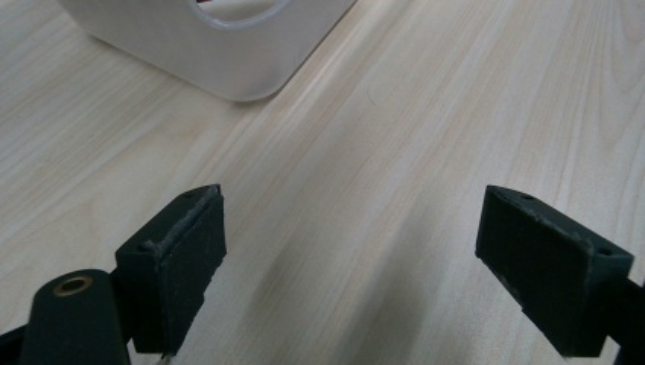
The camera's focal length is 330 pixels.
How far off is the spot at [490, 95] from whoever took this picture?
17.0 cm.

From the camera's point of view, is the spot at [88, 61] or the spot at [411, 154] farther away?
The spot at [88, 61].

What's the 3D distance the spot at [332, 69] to the spot at [117, 93]?
11.1 cm.

Depth to the spot at [332, 69], please.
17.7 cm.

How far is the spot at [262, 228] from where the picture was taken?
13.6 cm.

please estimate depth for the spot at [586, 338]
6.6 cm.

What's the distance from my viewpoint to the spot at [117, 93]?
16.7 cm.

